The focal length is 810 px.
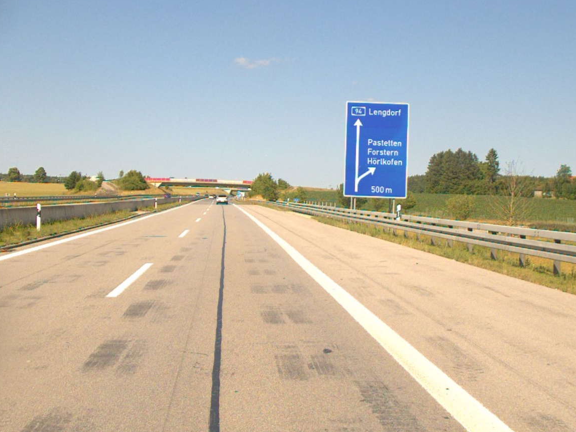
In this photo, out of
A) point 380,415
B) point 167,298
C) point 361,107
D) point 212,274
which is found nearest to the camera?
point 380,415

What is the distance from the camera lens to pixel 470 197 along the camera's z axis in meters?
79.5

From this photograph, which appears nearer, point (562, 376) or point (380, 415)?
point (380, 415)

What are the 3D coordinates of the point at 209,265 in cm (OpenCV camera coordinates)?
(-179, 108, 1842)

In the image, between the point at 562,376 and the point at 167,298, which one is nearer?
the point at 562,376

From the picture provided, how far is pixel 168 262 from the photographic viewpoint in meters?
19.0

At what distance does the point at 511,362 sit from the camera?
788 cm

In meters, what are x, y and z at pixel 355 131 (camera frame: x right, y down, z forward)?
(4.18, -4.94, 50.18)

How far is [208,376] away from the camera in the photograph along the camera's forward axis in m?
7.18

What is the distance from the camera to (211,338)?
8.94m

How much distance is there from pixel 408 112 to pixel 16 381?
45399mm

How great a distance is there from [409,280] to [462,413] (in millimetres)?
9571

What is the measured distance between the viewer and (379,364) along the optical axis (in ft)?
25.3

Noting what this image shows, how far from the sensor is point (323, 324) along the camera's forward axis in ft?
32.9

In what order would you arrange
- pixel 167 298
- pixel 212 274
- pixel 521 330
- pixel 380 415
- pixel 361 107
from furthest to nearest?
pixel 361 107 > pixel 212 274 > pixel 167 298 > pixel 521 330 > pixel 380 415

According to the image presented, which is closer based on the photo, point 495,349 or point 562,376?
point 562,376

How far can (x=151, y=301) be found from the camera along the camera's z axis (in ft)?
39.1

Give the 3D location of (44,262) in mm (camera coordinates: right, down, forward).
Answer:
(-5674, 1035, 18709)

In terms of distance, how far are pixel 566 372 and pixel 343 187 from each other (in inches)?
1679

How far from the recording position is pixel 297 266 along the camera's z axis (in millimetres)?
18134

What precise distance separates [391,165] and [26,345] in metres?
43.1

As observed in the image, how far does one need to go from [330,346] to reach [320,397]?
7.25ft

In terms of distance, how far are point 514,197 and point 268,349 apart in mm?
57742
